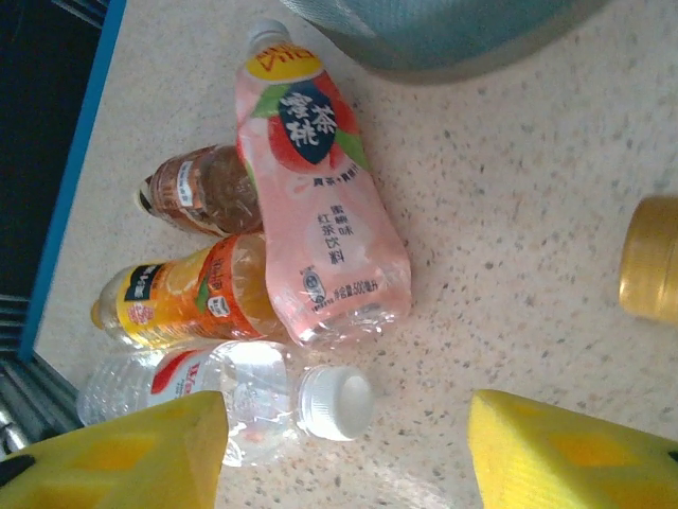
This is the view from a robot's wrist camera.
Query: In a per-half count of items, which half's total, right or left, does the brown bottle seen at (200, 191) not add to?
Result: right
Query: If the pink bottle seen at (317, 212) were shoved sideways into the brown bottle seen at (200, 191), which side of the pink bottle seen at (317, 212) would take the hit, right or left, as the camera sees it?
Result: left
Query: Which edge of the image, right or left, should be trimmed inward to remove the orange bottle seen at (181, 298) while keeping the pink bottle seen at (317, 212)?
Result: left
